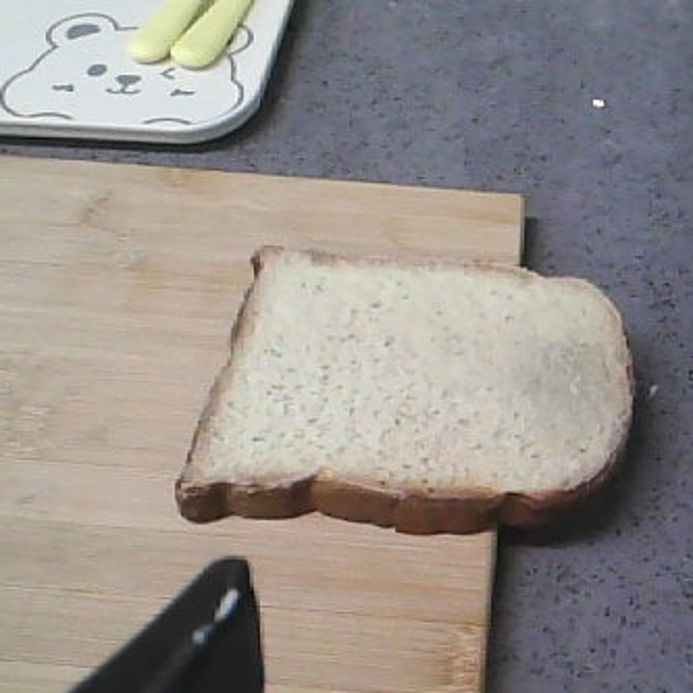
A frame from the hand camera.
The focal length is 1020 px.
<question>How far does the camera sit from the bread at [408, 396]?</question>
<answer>0.332 meters.</answer>
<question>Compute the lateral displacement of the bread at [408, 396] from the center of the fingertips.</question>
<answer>Left 0.026 meters.</answer>
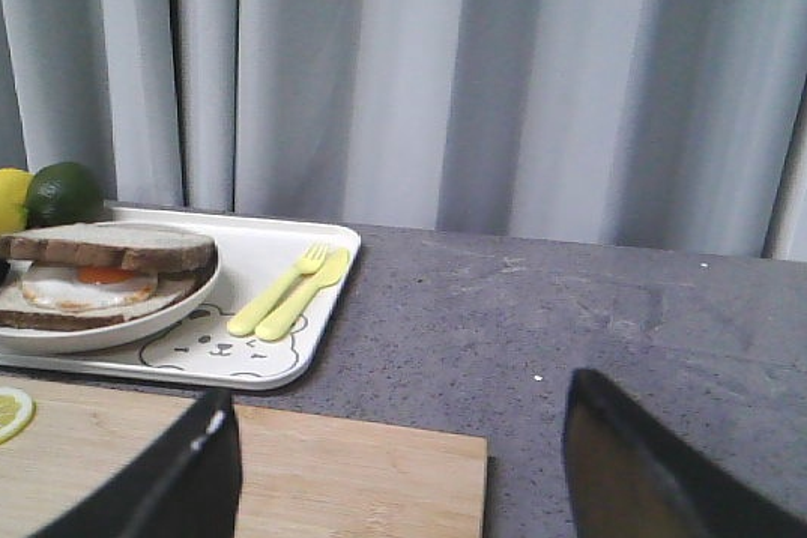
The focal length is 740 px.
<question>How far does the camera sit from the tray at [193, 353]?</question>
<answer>0.535 meters.</answer>
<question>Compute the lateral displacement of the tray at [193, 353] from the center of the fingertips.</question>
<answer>Left 0.150 meters.</answer>
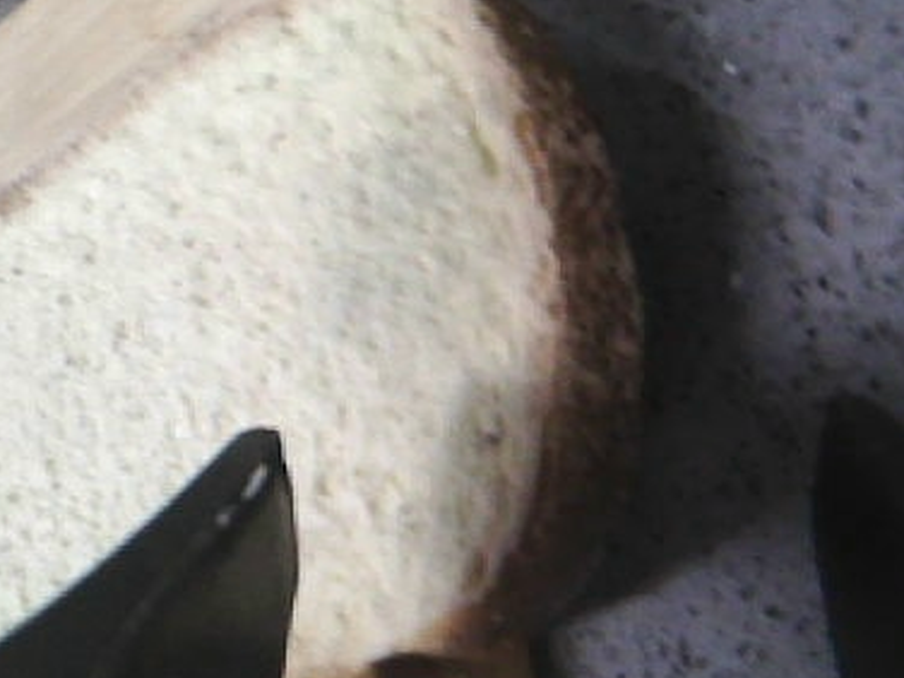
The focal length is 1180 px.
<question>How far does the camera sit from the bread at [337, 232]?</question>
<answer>0.159 meters.</answer>
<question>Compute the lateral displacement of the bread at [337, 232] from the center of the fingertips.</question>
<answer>Left 0.031 meters.</answer>
